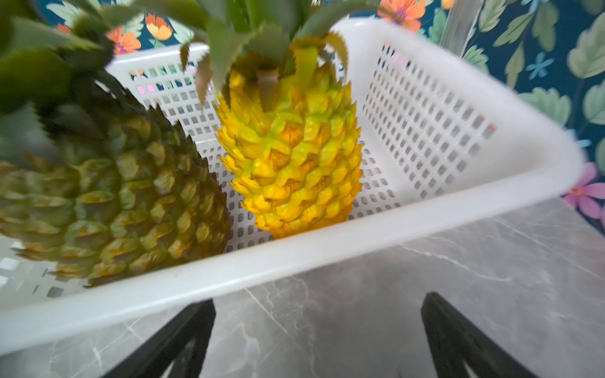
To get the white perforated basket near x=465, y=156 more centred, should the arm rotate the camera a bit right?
Yes

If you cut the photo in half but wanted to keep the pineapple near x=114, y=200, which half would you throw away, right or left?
Right

